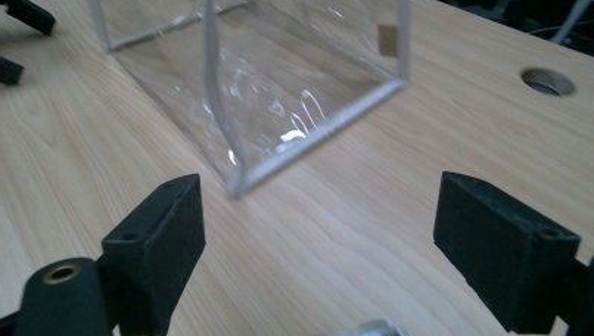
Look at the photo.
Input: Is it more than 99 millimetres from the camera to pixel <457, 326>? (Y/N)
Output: Y
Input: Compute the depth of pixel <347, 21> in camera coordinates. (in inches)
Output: About 15.2 inches
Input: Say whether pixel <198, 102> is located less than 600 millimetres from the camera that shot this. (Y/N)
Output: Y
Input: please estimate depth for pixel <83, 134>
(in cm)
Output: About 25.5 centimetres
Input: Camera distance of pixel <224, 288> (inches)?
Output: About 7.2 inches
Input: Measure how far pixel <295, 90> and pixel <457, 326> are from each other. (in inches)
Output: About 8.6 inches
